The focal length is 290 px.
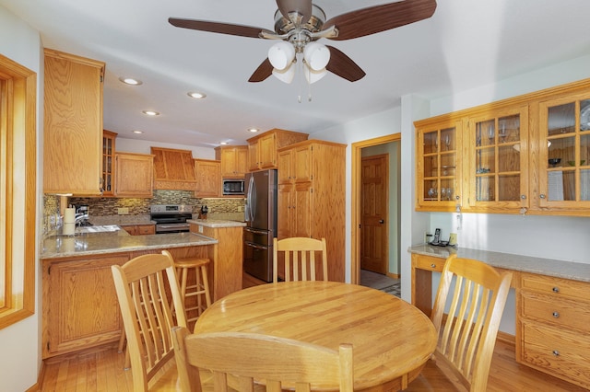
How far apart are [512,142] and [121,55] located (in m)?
3.20

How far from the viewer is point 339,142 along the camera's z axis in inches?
163

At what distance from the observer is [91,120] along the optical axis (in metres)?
2.28

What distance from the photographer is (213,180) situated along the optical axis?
5.92 m

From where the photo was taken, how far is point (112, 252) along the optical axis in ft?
7.75

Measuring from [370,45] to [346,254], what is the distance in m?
2.67

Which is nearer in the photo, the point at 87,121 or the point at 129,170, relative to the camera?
the point at 87,121

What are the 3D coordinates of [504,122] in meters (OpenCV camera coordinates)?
(1.78, -0.62, 2.44)

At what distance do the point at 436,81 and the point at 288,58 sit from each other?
6.15 feet

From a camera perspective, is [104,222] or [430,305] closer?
[430,305]

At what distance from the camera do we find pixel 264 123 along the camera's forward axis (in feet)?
13.5

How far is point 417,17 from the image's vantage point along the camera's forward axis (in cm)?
122

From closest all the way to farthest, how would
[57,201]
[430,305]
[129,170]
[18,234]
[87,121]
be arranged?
[18,234], [87,121], [430,305], [57,201], [129,170]

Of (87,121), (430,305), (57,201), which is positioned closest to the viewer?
(87,121)

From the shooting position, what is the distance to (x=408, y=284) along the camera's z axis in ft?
9.56

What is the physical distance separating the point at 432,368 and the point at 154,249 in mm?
2373

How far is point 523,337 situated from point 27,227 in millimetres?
3518

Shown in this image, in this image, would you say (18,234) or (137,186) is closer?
(18,234)

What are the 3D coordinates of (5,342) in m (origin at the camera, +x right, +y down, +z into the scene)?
(-1.68, 0.85, 1.67)

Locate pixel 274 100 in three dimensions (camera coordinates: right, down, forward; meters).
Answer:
(-0.23, -1.05, 3.18)

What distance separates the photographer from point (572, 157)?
2094 mm

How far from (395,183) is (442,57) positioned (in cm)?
294

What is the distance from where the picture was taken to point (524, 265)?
2.20 meters
